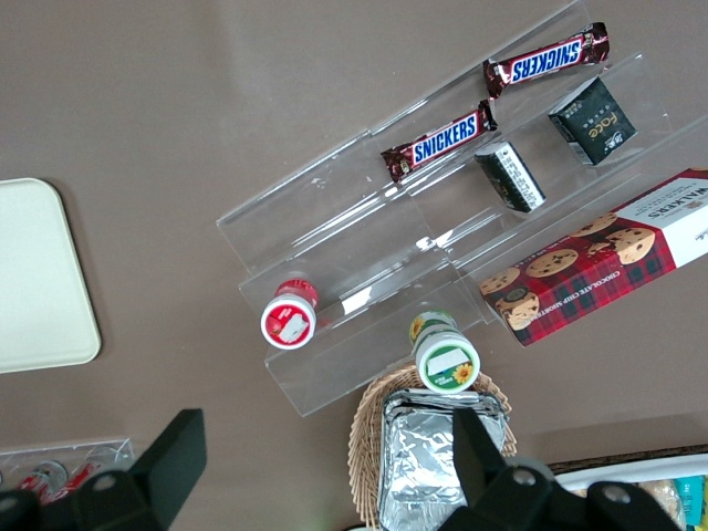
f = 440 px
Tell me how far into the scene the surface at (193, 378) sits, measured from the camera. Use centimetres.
62 cm, roughly.
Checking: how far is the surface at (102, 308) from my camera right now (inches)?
Close to 23 in.
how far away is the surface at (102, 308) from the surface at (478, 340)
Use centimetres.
They're about 52 cm apart.
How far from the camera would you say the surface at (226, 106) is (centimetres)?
I'd say 54 cm.
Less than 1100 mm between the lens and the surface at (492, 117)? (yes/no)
yes
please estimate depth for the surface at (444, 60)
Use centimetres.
Somewhere near 53 cm.
